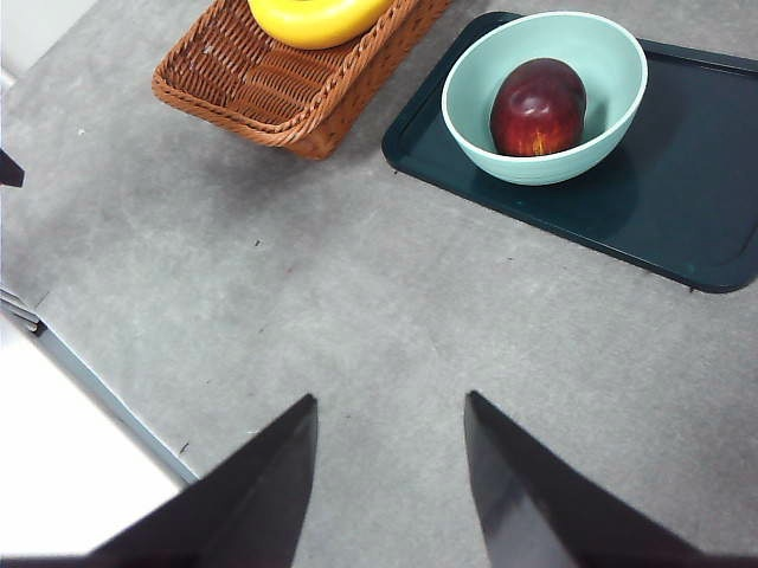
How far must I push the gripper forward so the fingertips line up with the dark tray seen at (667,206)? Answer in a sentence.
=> Projected onto the approach axis, the distance from the fingertips to the dark tray seen at (667,206) comes to 216 millimeters.
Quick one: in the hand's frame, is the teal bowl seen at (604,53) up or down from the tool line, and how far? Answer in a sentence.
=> The up/down move of the end effector in its own frame that lines it up with the teal bowl seen at (604,53) is 84 millimeters up.
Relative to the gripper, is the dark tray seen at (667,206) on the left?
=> No.
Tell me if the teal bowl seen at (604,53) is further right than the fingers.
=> Yes.
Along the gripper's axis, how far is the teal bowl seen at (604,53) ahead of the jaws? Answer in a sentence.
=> For the fingertips to be even with the teal bowl seen at (604,53), the arm must advance 266 millimeters.
